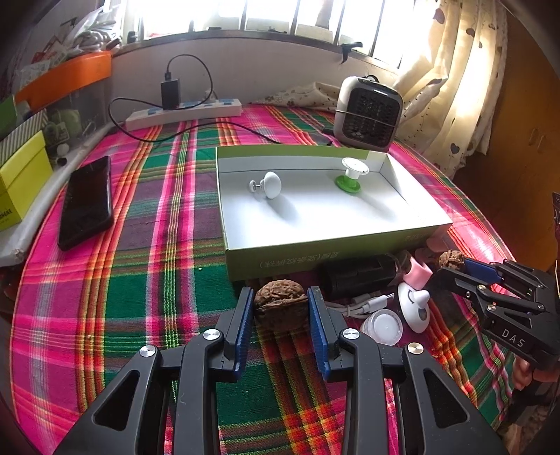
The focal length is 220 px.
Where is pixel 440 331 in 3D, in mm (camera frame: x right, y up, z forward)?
(139, -81, 136)

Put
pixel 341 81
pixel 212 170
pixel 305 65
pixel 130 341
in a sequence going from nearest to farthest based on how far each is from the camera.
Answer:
pixel 130 341
pixel 212 170
pixel 305 65
pixel 341 81

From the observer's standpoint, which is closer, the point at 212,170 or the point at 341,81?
the point at 212,170

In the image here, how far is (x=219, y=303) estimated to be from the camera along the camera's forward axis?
138mm

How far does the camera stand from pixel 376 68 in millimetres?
497

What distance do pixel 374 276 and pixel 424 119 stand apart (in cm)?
83.4

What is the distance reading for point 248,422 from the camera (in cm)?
8.8

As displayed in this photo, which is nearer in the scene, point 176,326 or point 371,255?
point 176,326

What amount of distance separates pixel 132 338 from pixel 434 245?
268 millimetres

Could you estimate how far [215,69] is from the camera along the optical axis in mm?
420

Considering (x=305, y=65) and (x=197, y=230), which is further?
(x=305, y=65)

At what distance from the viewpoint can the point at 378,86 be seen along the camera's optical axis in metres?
0.27

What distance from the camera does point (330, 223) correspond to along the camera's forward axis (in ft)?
0.66

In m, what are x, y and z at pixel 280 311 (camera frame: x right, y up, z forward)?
(0.000, -0.037, 0.105)

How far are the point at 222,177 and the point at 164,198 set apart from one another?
0.07 meters

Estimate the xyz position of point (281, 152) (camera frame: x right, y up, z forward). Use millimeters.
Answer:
(2, 99, 237)

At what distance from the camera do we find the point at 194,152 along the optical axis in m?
0.27

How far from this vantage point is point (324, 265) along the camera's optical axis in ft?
0.49

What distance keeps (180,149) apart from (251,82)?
0.36 m

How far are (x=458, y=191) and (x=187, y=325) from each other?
520 millimetres

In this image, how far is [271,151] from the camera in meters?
0.23

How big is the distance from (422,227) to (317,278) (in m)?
0.11

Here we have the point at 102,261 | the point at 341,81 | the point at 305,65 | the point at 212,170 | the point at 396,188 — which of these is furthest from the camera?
the point at 341,81
